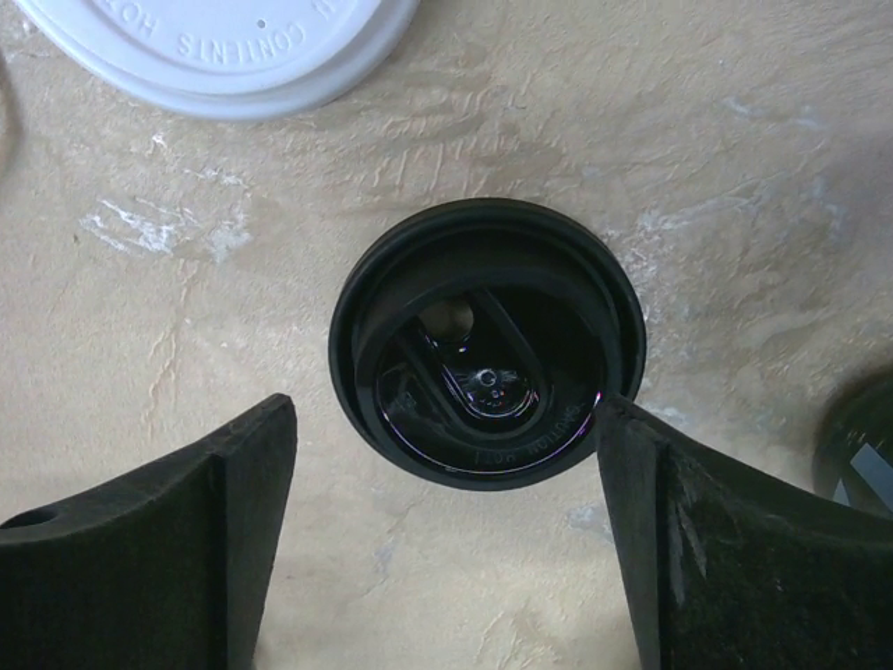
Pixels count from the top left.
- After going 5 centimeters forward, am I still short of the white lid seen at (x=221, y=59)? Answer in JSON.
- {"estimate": false}
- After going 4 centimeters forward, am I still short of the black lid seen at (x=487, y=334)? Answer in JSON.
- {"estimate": false}
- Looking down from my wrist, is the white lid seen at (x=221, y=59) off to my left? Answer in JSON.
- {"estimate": true}
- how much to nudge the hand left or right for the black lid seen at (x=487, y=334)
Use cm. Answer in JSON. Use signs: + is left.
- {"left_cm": -1.1}
